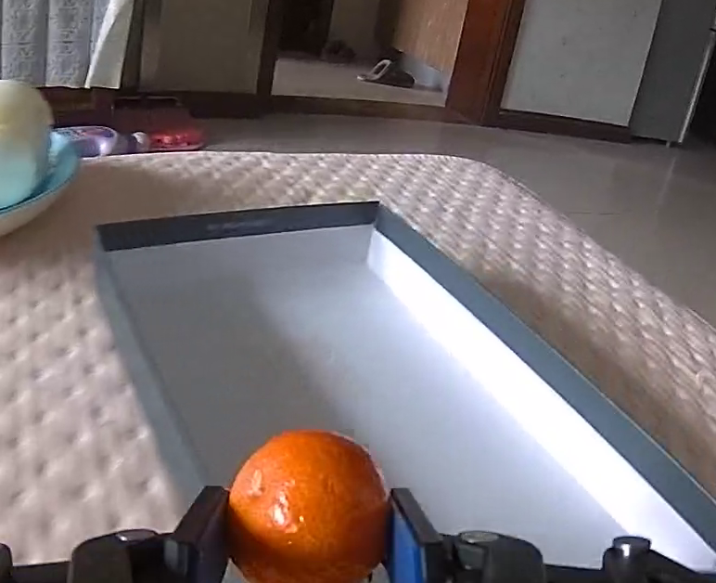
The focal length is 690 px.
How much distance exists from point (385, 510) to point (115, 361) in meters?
0.210

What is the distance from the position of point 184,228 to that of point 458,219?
0.243 metres

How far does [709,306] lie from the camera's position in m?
1.761

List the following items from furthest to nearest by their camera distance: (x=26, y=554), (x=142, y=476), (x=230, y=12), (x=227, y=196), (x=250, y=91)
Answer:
(x=250, y=91)
(x=230, y=12)
(x=227, y=196)
(x=142, y=476)
(x=26, y=554)

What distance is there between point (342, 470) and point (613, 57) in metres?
3.118

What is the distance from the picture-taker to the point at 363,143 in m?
2.308

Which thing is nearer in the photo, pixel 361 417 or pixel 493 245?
pixel 361 417

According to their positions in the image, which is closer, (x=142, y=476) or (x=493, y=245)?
(x=142, y=476)

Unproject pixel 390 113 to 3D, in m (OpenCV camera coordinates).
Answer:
(0.135, -0.707, 2.696)

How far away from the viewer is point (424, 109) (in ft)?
9.042

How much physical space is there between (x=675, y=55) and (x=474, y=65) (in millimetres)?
1150

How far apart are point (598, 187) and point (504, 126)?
532 mm

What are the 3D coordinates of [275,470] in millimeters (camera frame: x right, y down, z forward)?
(-16, 36, 135)

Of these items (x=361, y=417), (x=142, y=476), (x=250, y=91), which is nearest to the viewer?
(x=142, y=476)

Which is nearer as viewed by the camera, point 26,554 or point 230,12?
point 26,554

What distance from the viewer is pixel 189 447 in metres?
0.217

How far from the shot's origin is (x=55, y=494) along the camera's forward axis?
0.234m

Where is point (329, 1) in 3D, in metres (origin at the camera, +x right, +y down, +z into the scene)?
(-0.127, -1.499, 3.359)

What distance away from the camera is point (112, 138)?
63.94 inches

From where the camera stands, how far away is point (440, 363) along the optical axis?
0.355 metres

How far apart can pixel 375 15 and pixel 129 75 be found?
192.4 centimetres

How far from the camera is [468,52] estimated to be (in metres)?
2.708

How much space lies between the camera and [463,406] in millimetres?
326
